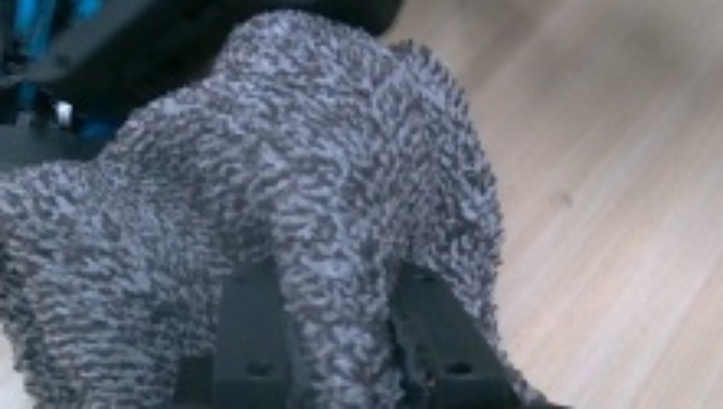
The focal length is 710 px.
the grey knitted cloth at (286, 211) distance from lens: 8.2 cm
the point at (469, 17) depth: 23.7 cm
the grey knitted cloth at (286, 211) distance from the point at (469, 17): 17.1 cm
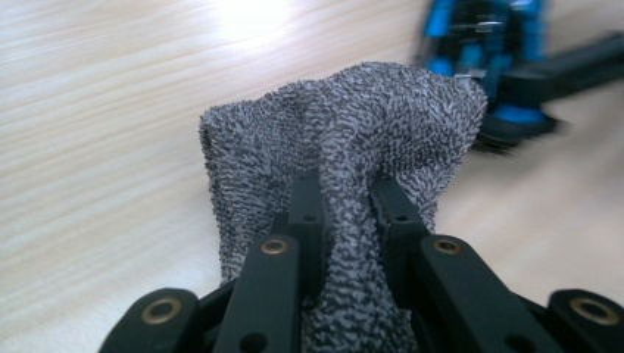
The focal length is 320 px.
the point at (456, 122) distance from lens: 9.7 cm
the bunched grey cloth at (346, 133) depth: 8.7 cm
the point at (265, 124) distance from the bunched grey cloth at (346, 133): 2.8 cm
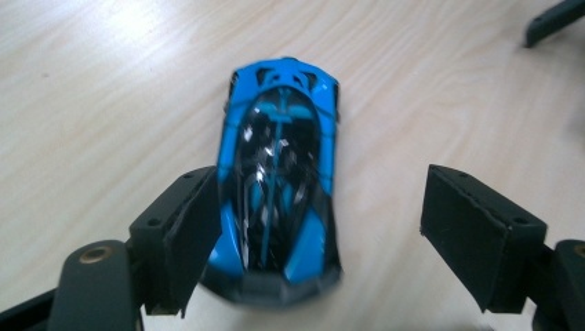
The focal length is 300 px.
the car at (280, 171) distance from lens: 14.9 cm
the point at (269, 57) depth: 22.2 cm
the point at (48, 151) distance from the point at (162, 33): 11.3 cm
